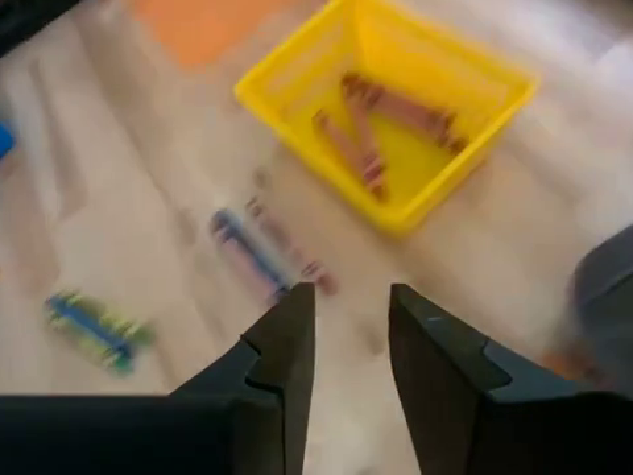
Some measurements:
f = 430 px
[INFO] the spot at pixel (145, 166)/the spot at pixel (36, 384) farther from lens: The spot at pixel (145, 166)
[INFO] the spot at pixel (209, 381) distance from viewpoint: 0.06 m
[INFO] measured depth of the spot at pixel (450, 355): 0.07 m
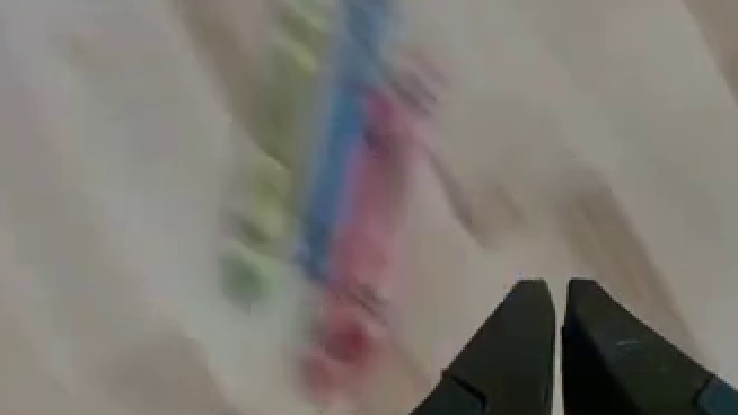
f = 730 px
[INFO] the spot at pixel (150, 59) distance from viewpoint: 0.23 m
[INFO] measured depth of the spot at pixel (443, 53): 0.21 m
